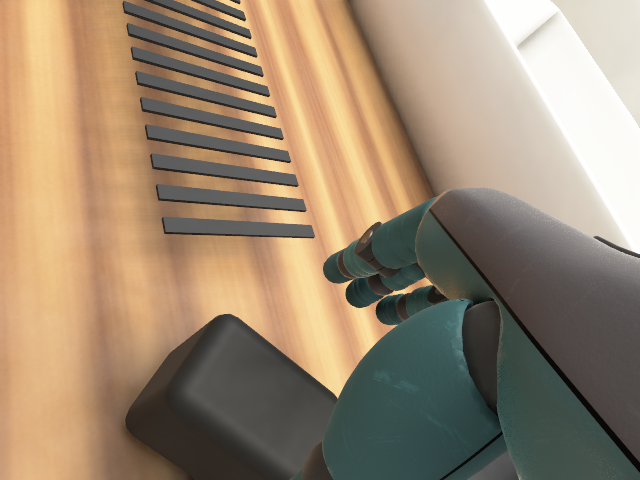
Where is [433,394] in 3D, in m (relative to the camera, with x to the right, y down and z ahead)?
(0.020, 0.027, 0.078)

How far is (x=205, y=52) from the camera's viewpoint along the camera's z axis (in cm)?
28.3

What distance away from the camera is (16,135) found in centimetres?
22.1

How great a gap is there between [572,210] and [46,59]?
37.2 centimetres

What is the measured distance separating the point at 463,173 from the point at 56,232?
0.339m

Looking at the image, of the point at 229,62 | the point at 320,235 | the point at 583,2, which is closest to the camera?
the point at 229,62

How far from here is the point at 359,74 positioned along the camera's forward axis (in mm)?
477

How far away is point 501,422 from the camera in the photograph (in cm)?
7.2

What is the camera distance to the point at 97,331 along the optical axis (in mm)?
201

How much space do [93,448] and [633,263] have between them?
195mm

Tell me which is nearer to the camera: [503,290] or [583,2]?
[503,290]

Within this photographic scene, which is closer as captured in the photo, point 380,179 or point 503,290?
point 503,290

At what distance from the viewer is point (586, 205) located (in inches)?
13.43

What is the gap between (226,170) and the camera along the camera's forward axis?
24.6 centimetres

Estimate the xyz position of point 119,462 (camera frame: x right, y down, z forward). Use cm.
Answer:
(-8.2, 9.1, 18.3)

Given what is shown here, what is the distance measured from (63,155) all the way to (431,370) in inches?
8.86

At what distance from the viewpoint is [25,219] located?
0.205 metres

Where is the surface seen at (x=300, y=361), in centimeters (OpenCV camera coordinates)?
(-1.1, 7.1, 26.0)

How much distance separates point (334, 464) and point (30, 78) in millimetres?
254

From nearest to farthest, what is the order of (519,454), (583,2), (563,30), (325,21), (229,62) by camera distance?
(519,454), (229,62), (325,21), (563,30), (583,2)

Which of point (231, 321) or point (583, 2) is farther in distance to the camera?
point (583, 2)

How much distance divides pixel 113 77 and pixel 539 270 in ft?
0.912

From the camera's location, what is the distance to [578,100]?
69.0cm
